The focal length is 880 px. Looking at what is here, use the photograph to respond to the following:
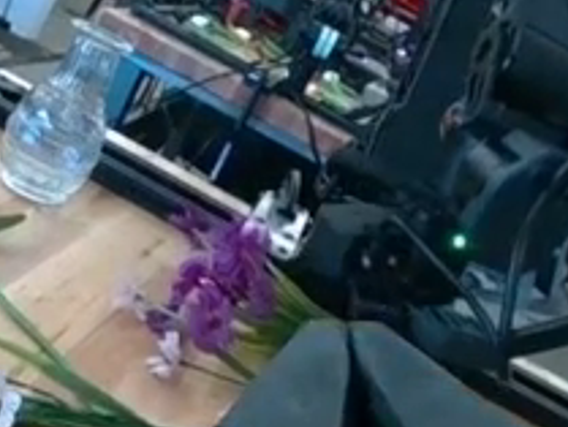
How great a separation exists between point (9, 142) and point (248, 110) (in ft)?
3.992

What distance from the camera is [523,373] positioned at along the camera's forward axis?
0.790 meters

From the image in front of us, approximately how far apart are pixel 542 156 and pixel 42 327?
0.312m

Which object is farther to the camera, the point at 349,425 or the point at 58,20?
the point at 58,20

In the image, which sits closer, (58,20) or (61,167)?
(61,167)

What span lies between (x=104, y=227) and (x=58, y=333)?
19.3 cm

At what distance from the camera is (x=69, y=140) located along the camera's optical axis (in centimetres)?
65.4

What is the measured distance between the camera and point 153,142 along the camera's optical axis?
196.9 centimetres

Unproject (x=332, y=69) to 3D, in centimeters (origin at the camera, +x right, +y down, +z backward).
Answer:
(11.2, -33.4, -204.9)

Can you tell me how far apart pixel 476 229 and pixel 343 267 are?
0.093 metres

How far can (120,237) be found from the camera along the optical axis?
68.0cm

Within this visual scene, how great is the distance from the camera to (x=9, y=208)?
633 millimetres

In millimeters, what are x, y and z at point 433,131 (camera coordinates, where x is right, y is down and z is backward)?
(121, -66, -718)

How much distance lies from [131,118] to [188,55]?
0.671 feet

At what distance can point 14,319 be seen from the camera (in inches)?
19.43

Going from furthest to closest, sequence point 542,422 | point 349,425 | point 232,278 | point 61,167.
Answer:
point 542,422
point 61,167
point 232,278
point 349,425

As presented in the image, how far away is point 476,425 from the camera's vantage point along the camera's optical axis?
0.250 feet

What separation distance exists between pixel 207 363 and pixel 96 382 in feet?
0.324

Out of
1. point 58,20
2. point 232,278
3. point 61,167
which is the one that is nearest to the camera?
point 232,278

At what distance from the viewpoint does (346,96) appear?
200.4cm

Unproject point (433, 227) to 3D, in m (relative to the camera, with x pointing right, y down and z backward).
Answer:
(0.100, 0.009, -0.597)

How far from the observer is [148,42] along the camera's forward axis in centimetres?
181.6
